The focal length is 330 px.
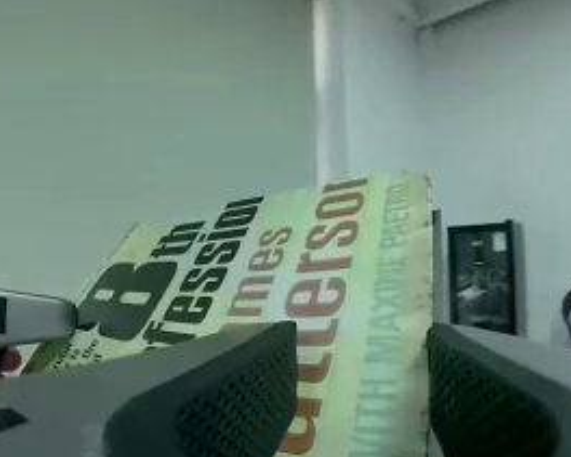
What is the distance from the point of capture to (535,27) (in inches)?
62.89

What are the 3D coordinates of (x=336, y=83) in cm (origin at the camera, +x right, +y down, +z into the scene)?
(27.0, -81.7, 170.8)

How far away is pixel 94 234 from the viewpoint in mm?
1084

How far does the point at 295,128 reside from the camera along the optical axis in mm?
1661

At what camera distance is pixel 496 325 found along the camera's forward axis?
5.211 ft

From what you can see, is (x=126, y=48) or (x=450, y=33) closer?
(x=126, y=48)

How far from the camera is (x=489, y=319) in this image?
1.618 m

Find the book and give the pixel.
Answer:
[293,265]

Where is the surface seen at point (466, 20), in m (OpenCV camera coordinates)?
(1.400, -1.637, 1.987)

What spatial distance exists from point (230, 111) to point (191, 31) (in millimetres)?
399

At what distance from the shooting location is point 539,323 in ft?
5.812

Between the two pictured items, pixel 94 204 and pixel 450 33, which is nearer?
pixel 94 204

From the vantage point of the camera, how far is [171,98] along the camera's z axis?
1.245 m

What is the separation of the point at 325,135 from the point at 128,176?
40.92 inches

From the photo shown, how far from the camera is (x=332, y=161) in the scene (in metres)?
1.725

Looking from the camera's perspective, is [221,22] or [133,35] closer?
[133,35]

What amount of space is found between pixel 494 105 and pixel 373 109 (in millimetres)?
987

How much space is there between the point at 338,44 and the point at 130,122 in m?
1.241
